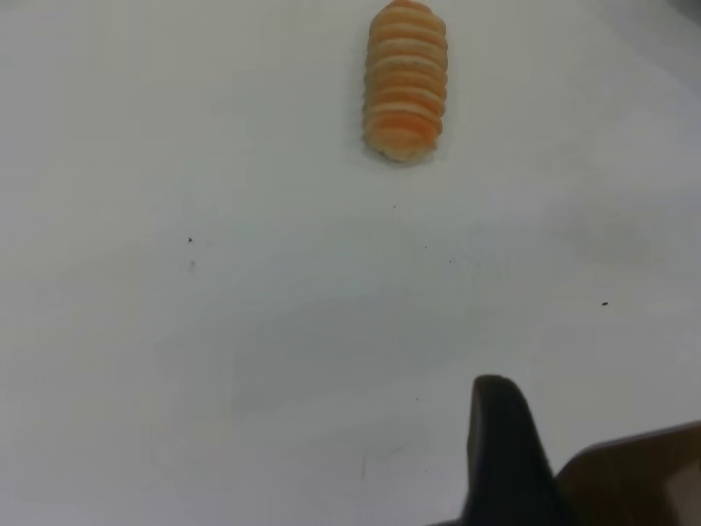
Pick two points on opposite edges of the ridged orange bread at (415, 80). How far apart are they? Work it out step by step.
Real size ≈ 6.3 cm
Opposite edges: (365, 79), (446, 82)
Apparent size = √((446 − 365)² + (82 − 79)²) = 81 px
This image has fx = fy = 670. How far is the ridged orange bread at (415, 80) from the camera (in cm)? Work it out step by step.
Distance from the camera = focal length × real size ÷ apparent size = 670 × 6.3 ÷ 81 = 52.1 cm
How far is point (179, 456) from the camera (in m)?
0.425
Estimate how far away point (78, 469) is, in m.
0.426
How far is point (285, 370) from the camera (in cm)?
44.7
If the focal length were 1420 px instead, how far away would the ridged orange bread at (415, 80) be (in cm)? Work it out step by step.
Distance from the camera = focal length × real size ÷ apparent size = 1420 × 6.3 ÷ 81 = 110.4 cm
